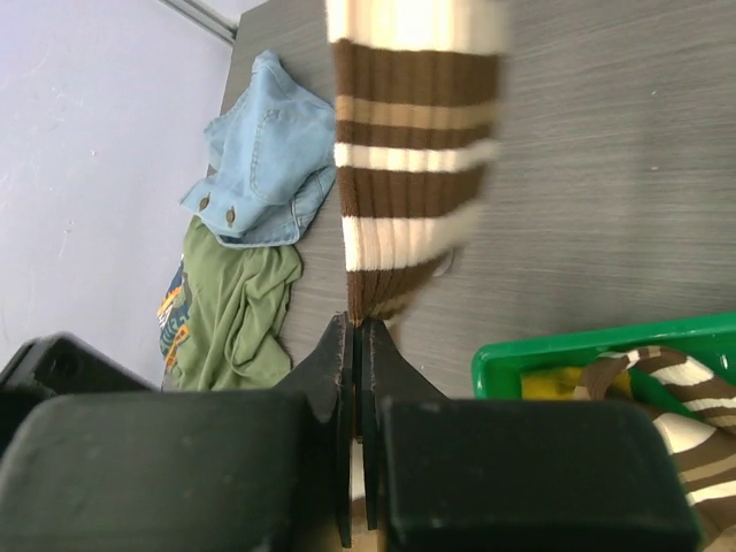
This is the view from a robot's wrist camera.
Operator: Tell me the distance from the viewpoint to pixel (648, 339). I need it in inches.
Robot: 11.1
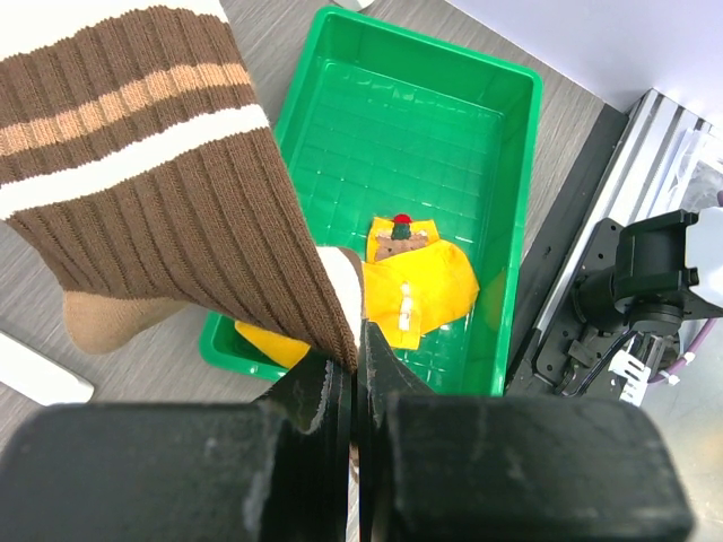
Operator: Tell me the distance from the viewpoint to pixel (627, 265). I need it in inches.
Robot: 13.9
